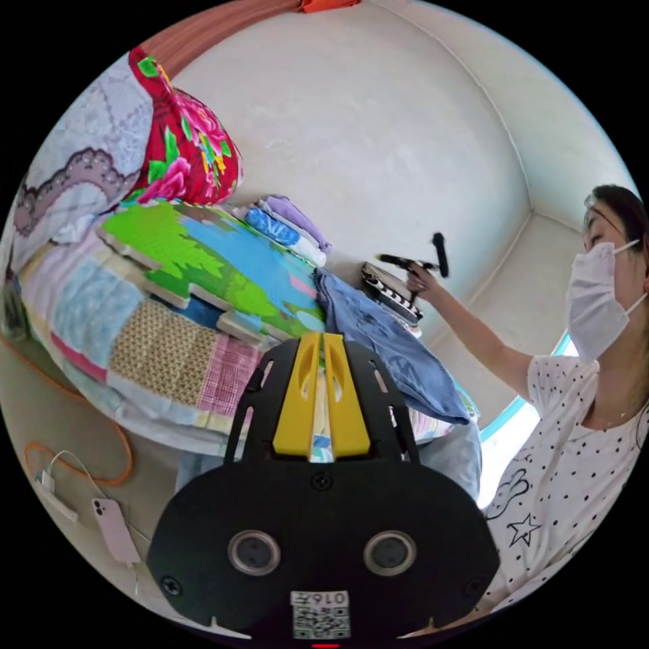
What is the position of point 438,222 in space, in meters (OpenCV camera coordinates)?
(0.875, -0.854, 1.222)

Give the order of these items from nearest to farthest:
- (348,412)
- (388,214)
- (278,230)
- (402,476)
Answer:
(402,476) < (348,412) < (278,230) < (388,214)

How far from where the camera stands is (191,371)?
125 millimetres

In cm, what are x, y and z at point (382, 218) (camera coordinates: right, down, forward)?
(36.5, -75.9, 112.9)

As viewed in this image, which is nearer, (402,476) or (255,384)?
(402,476)

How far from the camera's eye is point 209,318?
16.2 cm

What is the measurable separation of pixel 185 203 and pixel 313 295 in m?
0.358

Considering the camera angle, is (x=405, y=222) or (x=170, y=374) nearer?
(x=170, y=374)

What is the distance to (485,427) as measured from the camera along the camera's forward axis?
132.3cm

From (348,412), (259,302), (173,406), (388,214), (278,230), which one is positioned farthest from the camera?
(388,214)

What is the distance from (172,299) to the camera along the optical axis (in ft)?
0.420

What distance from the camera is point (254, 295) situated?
0.225m

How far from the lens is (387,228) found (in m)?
1.183

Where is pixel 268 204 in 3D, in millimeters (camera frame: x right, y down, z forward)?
(-245, -511, 653)

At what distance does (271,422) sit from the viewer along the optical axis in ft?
0.219

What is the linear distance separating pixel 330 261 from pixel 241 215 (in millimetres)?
719

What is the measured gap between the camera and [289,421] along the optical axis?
68 millimetres

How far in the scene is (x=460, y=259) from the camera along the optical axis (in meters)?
1.487

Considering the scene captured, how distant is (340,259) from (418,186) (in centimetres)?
79.9

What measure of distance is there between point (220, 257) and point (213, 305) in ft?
0.333

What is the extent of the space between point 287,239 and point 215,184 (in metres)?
0.363

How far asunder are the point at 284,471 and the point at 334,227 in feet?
4.145

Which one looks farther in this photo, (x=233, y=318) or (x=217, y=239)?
(x=217, y=239)
